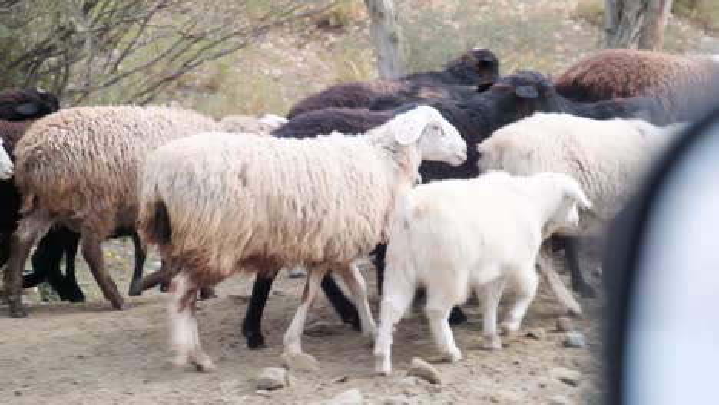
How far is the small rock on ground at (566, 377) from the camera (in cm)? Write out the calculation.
Edges: (550, 370), (581, 380)
Actual size ~ 16.6 cm
Size in the image = sqrt((581 - 550)**2 + (380 - 370)**2) = 33 px
Focal length ~ 2420 px
Distance = focal length * actual size / size in the image = 2420 * 16.6 / 33 = 1217.3 cm
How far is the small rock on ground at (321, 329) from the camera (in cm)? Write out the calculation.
Edges: (304, 328), (343, 328)
Actual size ~ 24.7 cm
Size in the image = 343 - 304 = 39 px
Distance = focal length * actual size / size in the image = 2420 * 24.7 / 39 = 1532.7 cm
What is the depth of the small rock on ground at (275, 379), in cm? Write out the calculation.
Edges: (255, 378), (290, 378)
Actual size ~ 18.2 cm
Size in the image = 290 - 255 = 35 px
Distance = focal length * actual size / size in the image = 2420 * 18.2 / 35 = 1258.4 cm
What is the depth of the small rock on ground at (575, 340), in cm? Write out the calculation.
Edges: (562, 340), (585, 340)
Actual size ~ 13.1 cm
Size in the image = 585 - 562 = 23 px
Distance = focal length * actual size / size in the image = 2420 * 13.1 / 23 = 1378.3 cm
